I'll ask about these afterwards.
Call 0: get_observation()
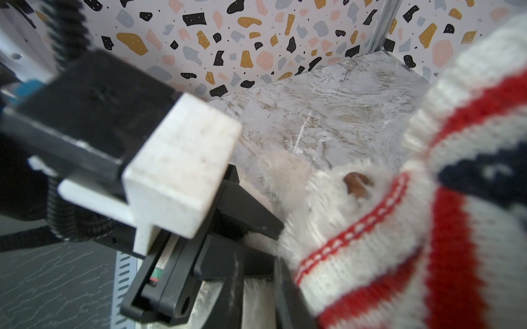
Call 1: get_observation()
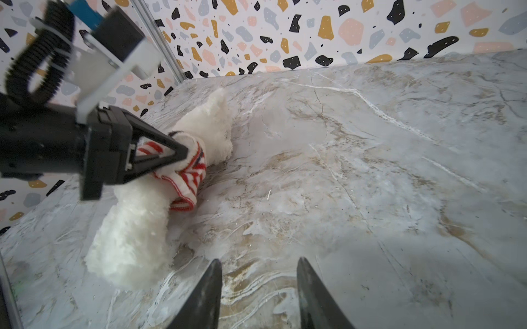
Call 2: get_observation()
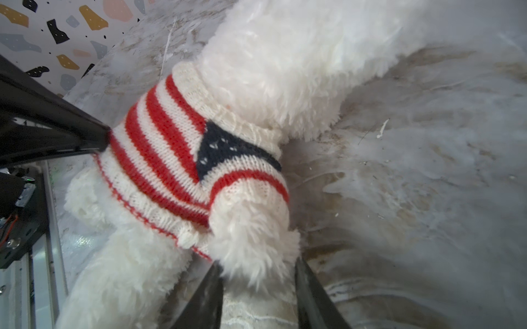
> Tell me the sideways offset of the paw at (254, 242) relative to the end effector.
Left by 0.1 centimetres.
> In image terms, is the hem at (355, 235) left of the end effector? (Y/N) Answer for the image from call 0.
N.
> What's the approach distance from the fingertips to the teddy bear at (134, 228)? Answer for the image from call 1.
Approximately 10.1 centimetres.
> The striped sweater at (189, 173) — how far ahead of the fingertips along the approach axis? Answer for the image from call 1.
Approximately 16.8 centimetres.
